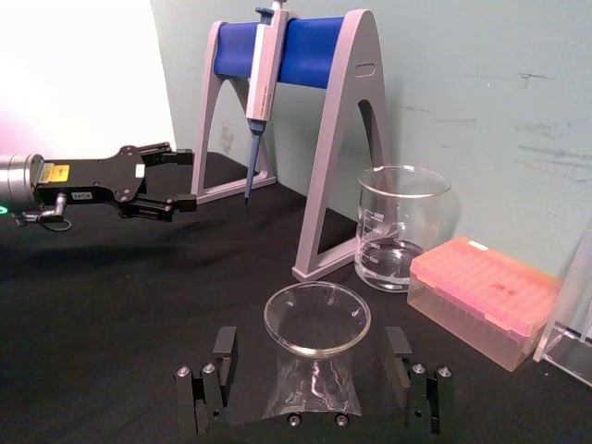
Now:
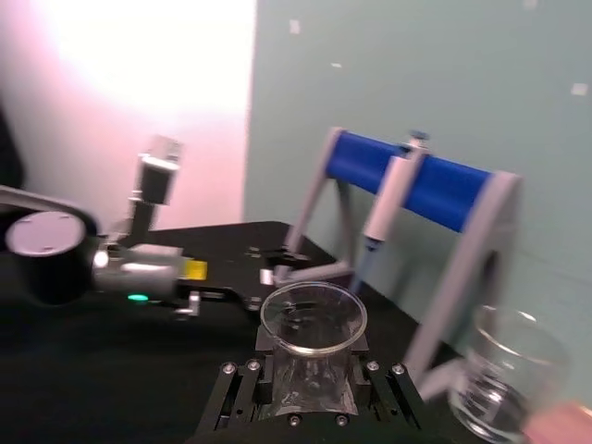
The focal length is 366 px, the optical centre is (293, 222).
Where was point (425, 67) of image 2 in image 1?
out of view
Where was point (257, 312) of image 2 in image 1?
[128, 203]
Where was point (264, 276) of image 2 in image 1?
[138, 170]
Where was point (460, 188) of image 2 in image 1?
[321, 41]
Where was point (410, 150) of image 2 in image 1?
[272, 14]
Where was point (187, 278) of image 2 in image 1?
[48, 181]
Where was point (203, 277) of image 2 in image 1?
[65, 178]
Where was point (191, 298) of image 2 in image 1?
[57, 201]
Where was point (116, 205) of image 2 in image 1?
hidden
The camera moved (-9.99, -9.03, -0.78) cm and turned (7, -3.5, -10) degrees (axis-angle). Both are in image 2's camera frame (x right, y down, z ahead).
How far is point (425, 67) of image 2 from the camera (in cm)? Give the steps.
Match in image 1: out of view, so can't triangulate
Depth by eye ≈ 52.3 cm
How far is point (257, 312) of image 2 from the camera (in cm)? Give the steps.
Match in image 1: (128, 203)
Lens distortion: small
With the camera's turn undone = (128, 203) rotated by (-7, 3.5, 10) degrees = (156, 222)
Shift in x = 156 - 257 = -101 px
Pixels from centre = 156 - 293 = -137 px
Depth = (focal length * move right - pixels from centre * move ahead) / shift = (366 * (-9.99) - (-137) * (-0.78)) / (-101) = (-3656.34 - 106.86) / (-101) = -3763.2 / (-101) = 37.3 cm
